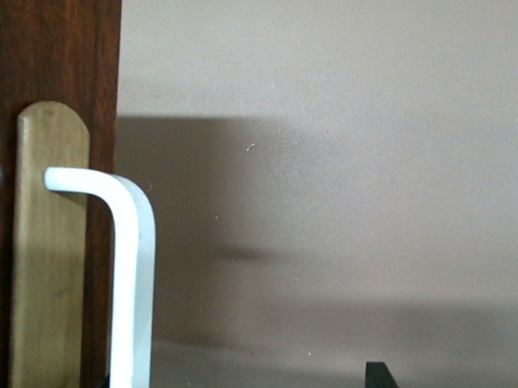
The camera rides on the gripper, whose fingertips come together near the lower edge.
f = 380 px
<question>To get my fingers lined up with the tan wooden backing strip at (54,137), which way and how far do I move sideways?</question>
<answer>Roughly 6.2 cm to the left for the tan wooden backing strip.</answer>
